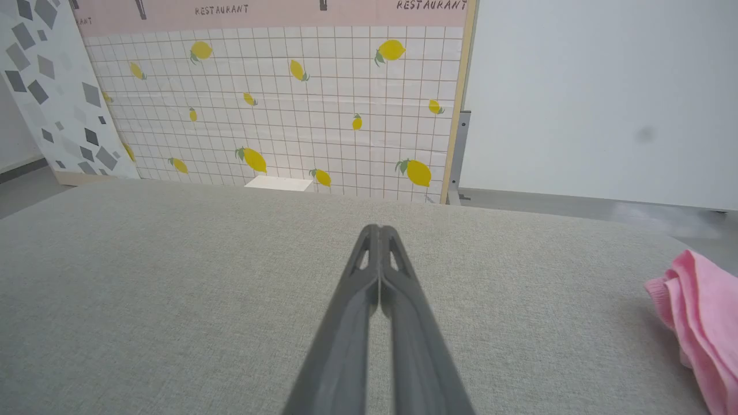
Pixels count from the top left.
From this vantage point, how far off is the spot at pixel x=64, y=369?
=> 20.8cm
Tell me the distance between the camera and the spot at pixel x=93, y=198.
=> 46.9cm
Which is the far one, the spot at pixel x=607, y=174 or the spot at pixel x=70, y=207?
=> the spot at pixel x=607, y=174
